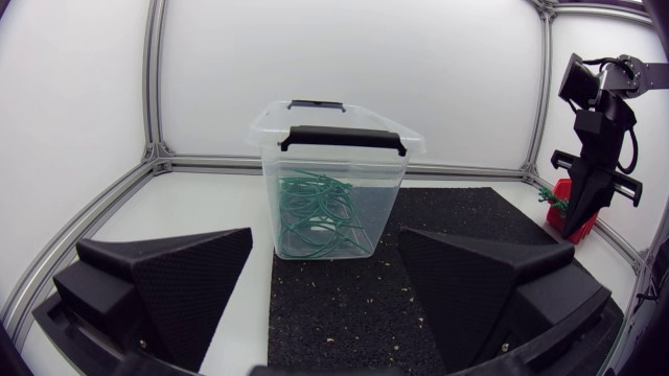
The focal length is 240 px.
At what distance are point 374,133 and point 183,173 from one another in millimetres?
532

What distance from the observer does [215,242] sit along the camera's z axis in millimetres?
73

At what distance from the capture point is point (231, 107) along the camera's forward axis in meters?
0.558

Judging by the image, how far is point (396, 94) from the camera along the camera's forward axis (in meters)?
0.595

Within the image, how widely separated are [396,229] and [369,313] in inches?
7.37

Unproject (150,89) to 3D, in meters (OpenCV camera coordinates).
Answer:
(-0.453, -0.210, 0.466)

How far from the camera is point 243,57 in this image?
0.517 metres

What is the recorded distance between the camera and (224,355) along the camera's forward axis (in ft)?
0.532

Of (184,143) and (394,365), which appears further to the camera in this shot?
(184,143)

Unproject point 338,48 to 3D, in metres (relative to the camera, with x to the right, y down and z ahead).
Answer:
(0.034, -0.304, 0.535)

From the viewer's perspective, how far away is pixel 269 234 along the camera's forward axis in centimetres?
36.6

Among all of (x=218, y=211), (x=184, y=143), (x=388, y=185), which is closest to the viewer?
(x=388, y=185)

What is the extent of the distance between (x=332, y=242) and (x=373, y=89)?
438mm

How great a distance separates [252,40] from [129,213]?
484 mm

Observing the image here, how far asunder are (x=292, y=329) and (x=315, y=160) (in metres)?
0.175

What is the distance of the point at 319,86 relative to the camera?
0.567m

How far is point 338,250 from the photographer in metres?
0.297

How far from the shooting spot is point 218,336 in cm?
18.2

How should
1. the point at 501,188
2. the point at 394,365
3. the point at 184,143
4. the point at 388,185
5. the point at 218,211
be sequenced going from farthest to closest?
the point at 501,188, the point at 184,143, the point at 218,211, the point at 388,185, the point at 394,365

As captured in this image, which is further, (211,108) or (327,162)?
(211,108)

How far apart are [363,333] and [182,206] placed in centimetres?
39.7

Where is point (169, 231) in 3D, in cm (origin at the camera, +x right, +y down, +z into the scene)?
(-26.3, 10.4, 33.2)
